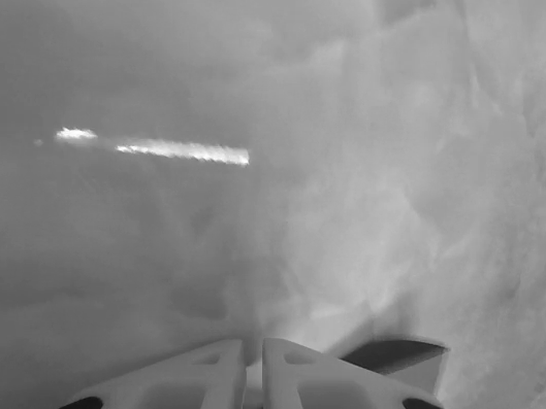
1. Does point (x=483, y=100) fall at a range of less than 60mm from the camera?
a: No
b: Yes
a
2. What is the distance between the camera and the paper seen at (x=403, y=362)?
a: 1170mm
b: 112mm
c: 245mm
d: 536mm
b
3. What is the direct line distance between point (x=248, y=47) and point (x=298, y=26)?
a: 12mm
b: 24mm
a
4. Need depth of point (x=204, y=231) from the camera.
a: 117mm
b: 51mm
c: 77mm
c
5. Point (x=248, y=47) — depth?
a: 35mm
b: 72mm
b
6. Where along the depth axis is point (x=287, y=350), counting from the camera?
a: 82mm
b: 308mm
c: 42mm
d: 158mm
a
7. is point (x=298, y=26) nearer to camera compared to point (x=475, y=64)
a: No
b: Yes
b
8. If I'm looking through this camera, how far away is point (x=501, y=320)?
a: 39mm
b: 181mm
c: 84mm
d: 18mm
b
